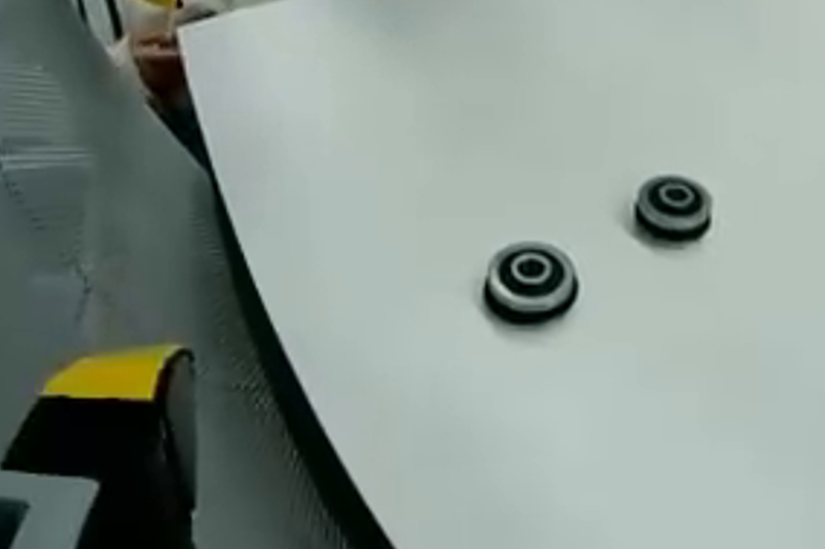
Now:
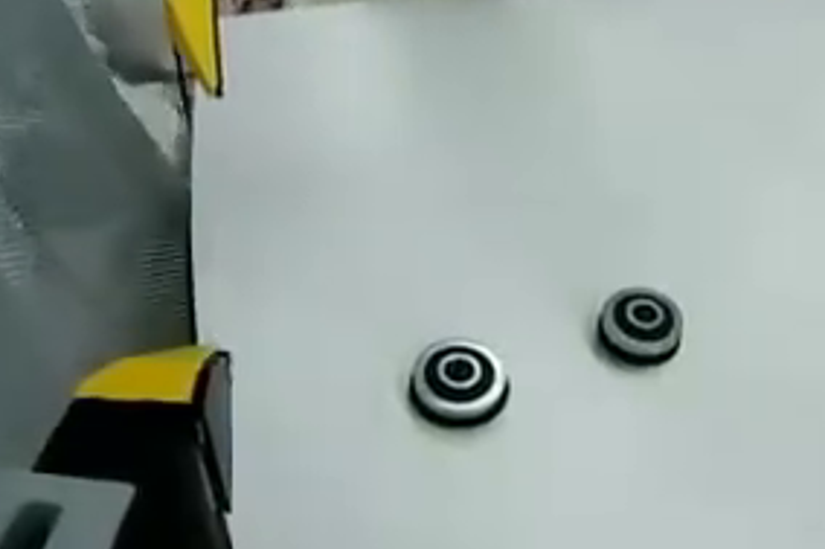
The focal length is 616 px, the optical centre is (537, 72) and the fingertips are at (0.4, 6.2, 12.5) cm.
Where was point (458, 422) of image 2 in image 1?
[536, 316]
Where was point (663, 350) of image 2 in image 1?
[698, 223]
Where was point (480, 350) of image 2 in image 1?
[546, 248]
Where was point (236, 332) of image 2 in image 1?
[299, 281]
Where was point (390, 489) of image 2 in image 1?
[490, 389]
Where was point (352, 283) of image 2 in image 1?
[398, 216]
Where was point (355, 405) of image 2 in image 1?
[437, 314]
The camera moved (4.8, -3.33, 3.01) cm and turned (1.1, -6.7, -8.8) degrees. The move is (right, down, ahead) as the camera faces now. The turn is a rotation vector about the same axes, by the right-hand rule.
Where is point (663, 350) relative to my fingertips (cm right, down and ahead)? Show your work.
Match in image 1: (698, 223)
Lens distortion: large, but it mostly cancels out here
With the camera's turn undone = (698, 223) rotated by (-1.1, 6.7, 8.8) degrees = (751, 271)
Parallax in x = 751 − 663 = 88 px
Pixels from centre = 751 − 537 = 214 px
Depth = (focal length × move right − pixels from centre × move ahead) / parallax = (616 × 4.8 − 214 × 3.01) / 88 = (2956.8 − 644.14) / 88 = 2312.66 / 88 = 26.3 cm
Right of the camera ≈ 5.9 cm
Down from the camera ≈ 13.1 cm
Offset = (right, down, depth) − fingertips = (5.9, 13.1, 26.3) − (0.4, 6.2, 12.5) = (5.5, 6.9, 13.8) cm
Between the fingers? no
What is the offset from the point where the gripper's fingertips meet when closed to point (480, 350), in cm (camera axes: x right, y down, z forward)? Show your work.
Match in image 1: (546, 248)
Lens distortion: large, but it mostly cancels out here
With the camera's turn undone = (546, 248) rotated by (-1.1, 6.7, 8.8) degrees = (590, 267)
Parallax in x = 590 − 480 = 110 px
Pixels from centre = 590 − 537 = 53 px
Depth = (focal length × move right − pixels from centre × move ahead) / parallax = (616 × 4.8 − 53 × 3.01) / 110 = (2956.8 − 159.53) / 110 = 2797.27 / 110 = 25.4 cm
Right of the camera ≈ -2.5 cm
Down from the camera ≈ 12.5 cm
Offset = (right, down, depth) − fingertips = (-2.5, 12.5, 25.4) − (0.4, 6.2, 12.5) = (-2.9, 6.3, 12.9) cm
Between the fingers? no
